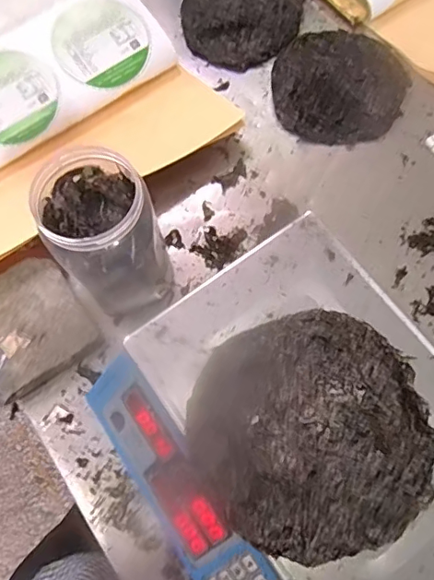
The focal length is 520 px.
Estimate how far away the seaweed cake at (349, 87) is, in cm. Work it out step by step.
Opposite edges: (271, 85), (410, 85)
Physical span ~ 21.3 cm
Span in pixels = 410 - 271 = 139 px
Depth = focal length * physical span / span in pixels = 520 * 21.3 / 139 = 79.7 cm
